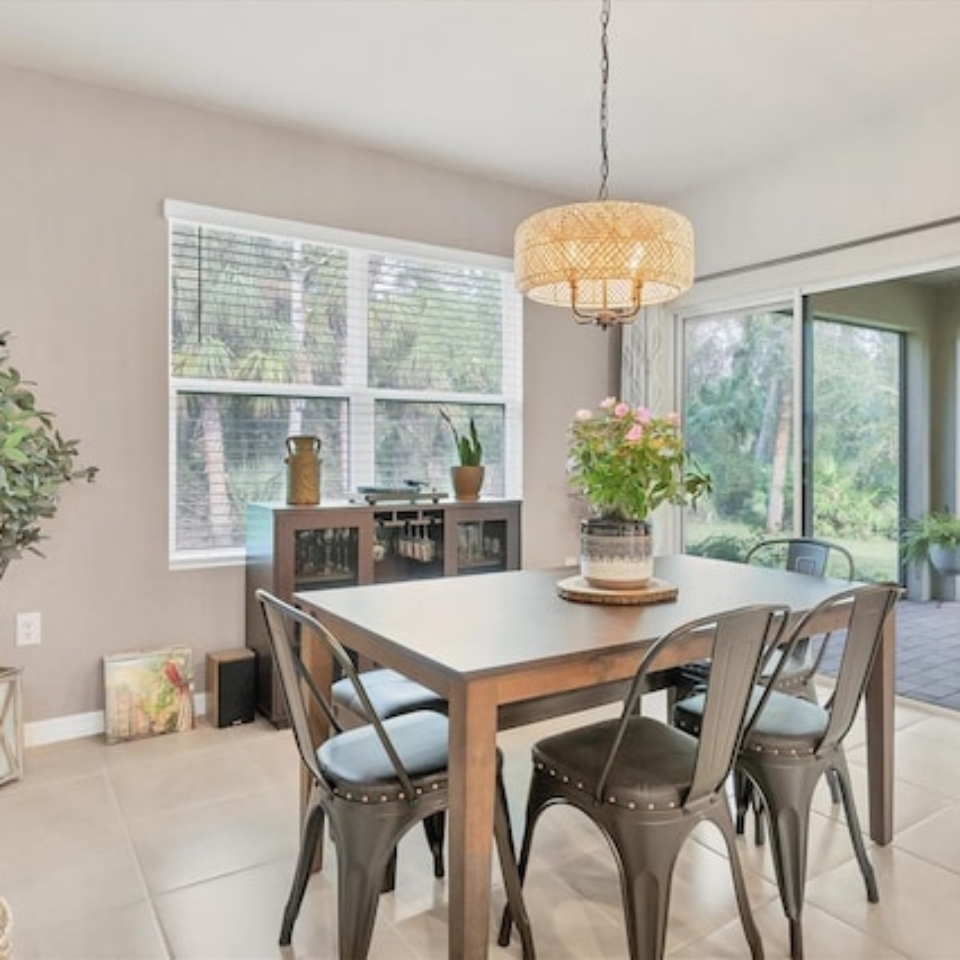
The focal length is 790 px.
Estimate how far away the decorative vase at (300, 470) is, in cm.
359.8
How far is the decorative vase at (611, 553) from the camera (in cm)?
227.0
